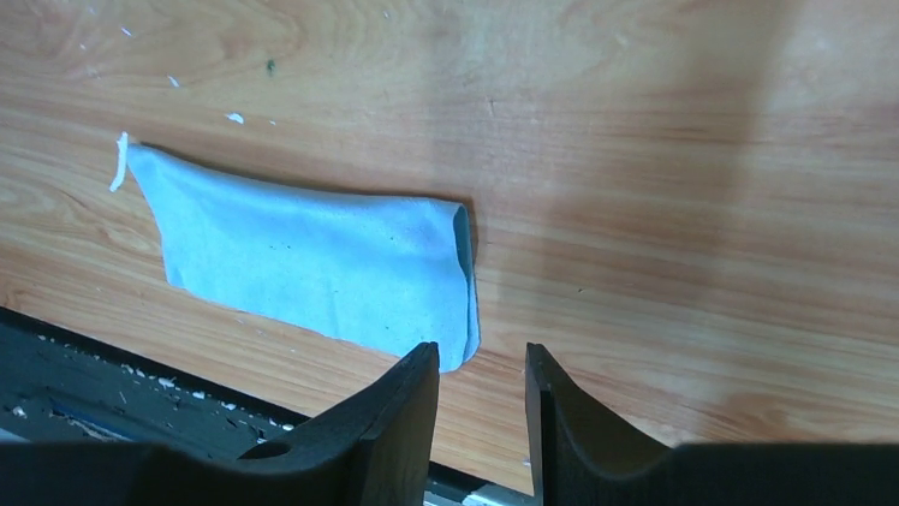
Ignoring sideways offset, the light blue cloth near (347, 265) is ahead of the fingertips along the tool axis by 4.3 cm.
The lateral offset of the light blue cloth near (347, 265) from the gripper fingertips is 4.9 cm to the left.
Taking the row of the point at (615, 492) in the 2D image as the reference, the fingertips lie above it.
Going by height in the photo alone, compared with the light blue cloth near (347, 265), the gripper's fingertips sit lower.
